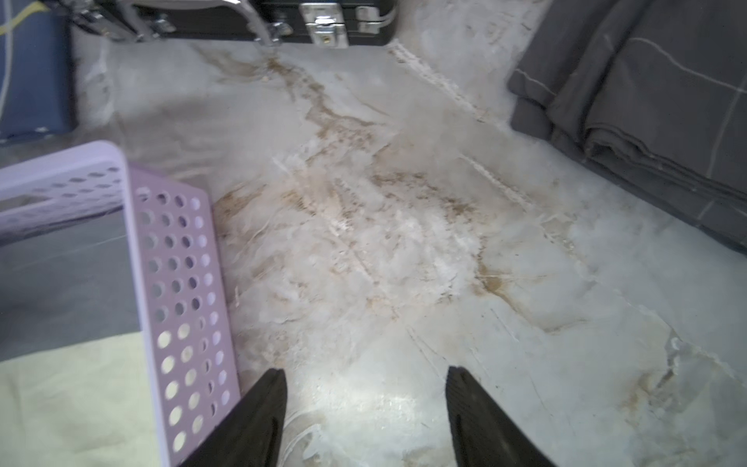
In this camera frame, the fingers aim at the shallow lavender perforated plastic basket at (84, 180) once they move up.
Ignoring sideways offset, the shallow lavender perforated plastic basket is ahead of the fingertips along the gripper's pointing direction by 112 millimetres.
Projected onto the approach axis, the distance from the fingertips to the grey cloth at (628, 78) comes to 143 millimetres.
Compared with the jaws, the grey cloth at (628, 78) is off to the right.
The shallow lavender perforated plastic basket lies to the gripper's left.
